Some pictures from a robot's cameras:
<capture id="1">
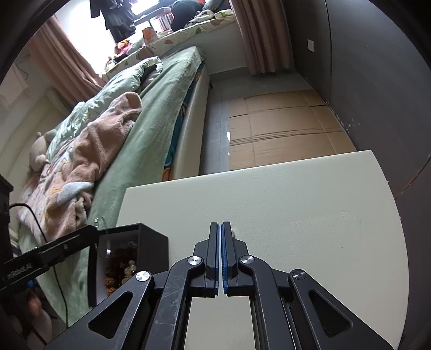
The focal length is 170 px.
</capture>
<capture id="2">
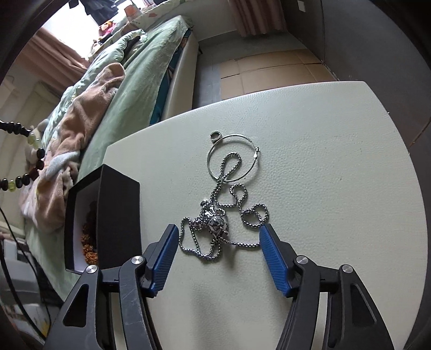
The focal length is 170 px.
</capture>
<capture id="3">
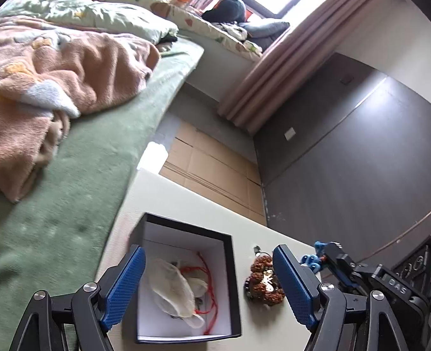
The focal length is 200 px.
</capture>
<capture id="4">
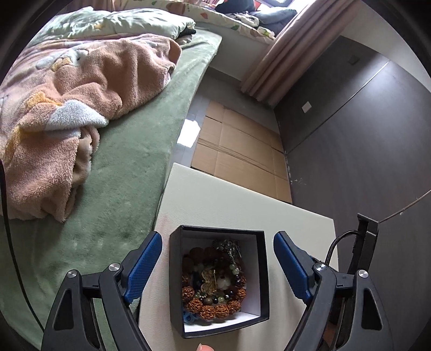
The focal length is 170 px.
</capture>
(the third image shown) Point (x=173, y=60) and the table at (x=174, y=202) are six hundred seventy-one millimetres apart.
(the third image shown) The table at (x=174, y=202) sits two hundred sixty-nine millimetres from the camera.
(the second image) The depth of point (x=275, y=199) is one hundred twenty-nine millimetres.
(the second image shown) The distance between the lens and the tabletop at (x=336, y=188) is one hundred ten millimetres.
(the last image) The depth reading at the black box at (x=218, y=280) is one hundred seventy-five millimetres.
